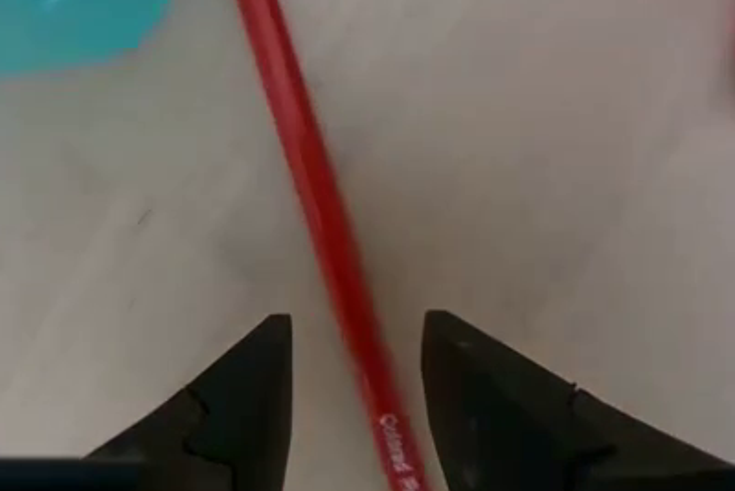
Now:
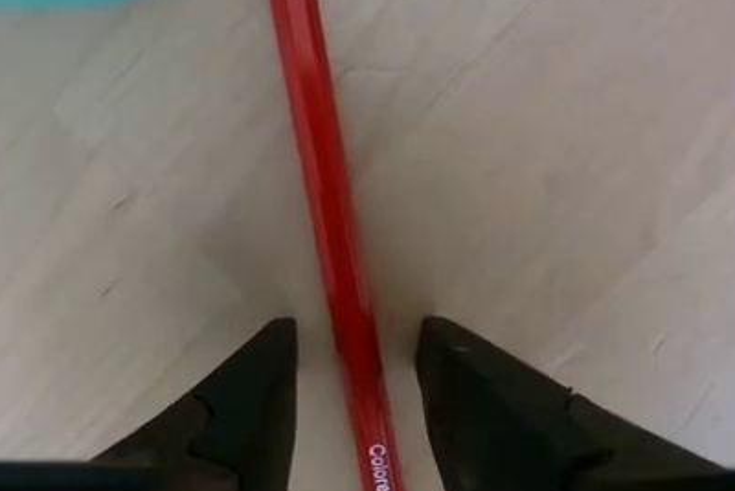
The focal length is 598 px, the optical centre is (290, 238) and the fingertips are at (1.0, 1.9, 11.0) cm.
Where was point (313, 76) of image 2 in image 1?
[290, 92]
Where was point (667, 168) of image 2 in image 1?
[627, 135]
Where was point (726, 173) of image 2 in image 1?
[685, 131]
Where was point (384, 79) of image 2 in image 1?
[355, 88]
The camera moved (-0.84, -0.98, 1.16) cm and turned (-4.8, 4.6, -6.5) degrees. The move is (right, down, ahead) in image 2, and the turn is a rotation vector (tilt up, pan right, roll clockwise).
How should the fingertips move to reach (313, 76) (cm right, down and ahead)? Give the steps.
Match in image 1: (290, 92)
Lens distortion: small
Corrected for the turn = (290, 92) rotated by (4.8, -4.6, 6.5) degrees = (261, 36)
Parallax in x = 261 - 313 = -52 px
Pixels from centre = 261 - 290 = -29 px
Depth = (focal length * move right - pixels from centre * move ahead) / parallax = (598 * (-0.84) - (-29) * 1.16) / (-52) = (-502.32 - (-33.64)) / (-52) = -468.68 / (-52) = 9.0 cm
Right of the camera = (x - centre x) * depth / focal length = (313 - 290) * 9.0 / 598 = 0.3 cm
Down from the camera = (y - centre y) * depth / focal length = (76 - 238) * 9.0 / 598 = -2.4 cm
From the fingertips = (right, down, depth) - fingertips = (0.3, -2.4, 9.0) - (1.0, 1.9, 11.0) = (-0.7, -4.3, -2.0) cm
Between the fingers? no
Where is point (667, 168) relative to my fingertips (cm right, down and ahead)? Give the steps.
Match in image 1: (627, 135)
Lens distortion: small
Corrected for the turn = (627, 135) rotated by (4.8, -4.6, 6.5) degrees = (583, 123)
Parallax in x = 583 - 667 = -84 px
Pixels from centre = 583 - 290 = 293 px
Depth = (focal length * move right - pixels from centre * move ahead) / parallax = (598 * (-0.84) - 293 * 1.16) / (-84) = (-502.32 - 339.88) / (-84) = -842.2 / (-84) = 10.0 cm
Right of the camera = (x - centre x) * depth / focal length = (667 - 290) * 10.0 / 598 = 6.3 cm
Down from the camera = (y - centre y) * depth / focal length = (168 - 238) * 10.0 / 598 = -1.2 cm
From the fingertips = (right, down, depth) - fingertips = (6.3, -1.2, 10.0) - (1.0, 1.9, 11.0) = (5.3, -3.1, -1.0) cm
Between the fingers? no
